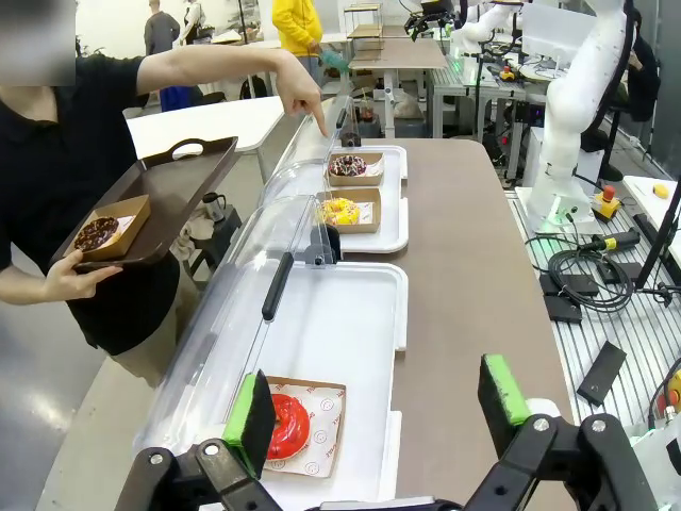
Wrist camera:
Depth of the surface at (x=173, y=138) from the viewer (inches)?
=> The depth is 53.6 inches.
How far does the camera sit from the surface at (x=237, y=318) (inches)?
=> I'd say 15.5 inches.
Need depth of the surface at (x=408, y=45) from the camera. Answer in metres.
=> Roughly 2.449 metres from the viewpoint.
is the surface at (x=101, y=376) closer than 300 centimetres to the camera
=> yes
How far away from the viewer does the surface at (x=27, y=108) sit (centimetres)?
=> Roughly 43.8 centimetres from the viewpoint.
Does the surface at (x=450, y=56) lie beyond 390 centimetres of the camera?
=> no
